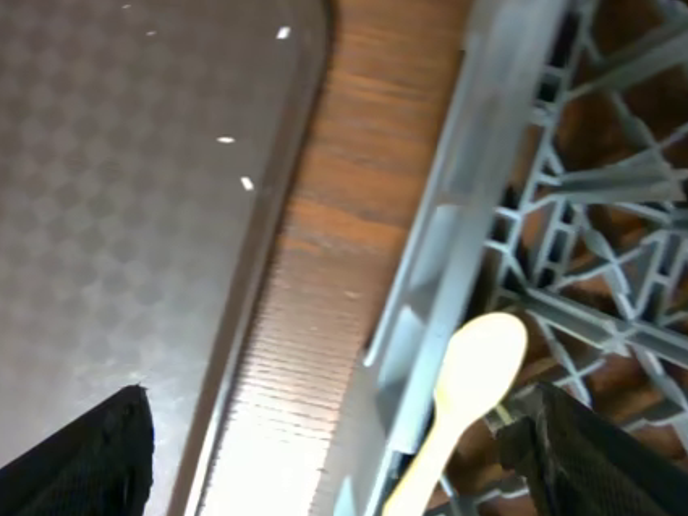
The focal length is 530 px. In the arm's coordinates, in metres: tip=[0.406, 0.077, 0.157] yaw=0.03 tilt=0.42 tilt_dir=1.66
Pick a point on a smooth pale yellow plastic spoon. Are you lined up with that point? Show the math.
Smooth pale yellow plastic spoon: pixel (489, 338)
Going straight down, the gripper lands at: (338, 304)
Error right in the picture ≈ 0.063 m
Error up in the picture ≈ -0.008 m
Picture right, in the arm's axes = (cos(yaw), sin(yaw)) = (cos(0.03), sin(0.03)) = (1.000, 0.030)
Picture up, in the arm's axes = (-sin(yaw), cos(yaw)) = (-0.030, 1.000)
Move = error right × picture right + error up × picture up = 0.063 × (1.000, 0.030) + (-0.008) × (-0.030, 1.000) = (0.063, -0.006) m
Goal = tip + move = (0.406, 0.077) + (0.063, -0.006) = (0.469, 0.071) m
Length of the move = √(0.063² + (-0.006)²) = 0.063 m
Lined up (within 0.02 m)? 0.063 ≥ 0.02, so no
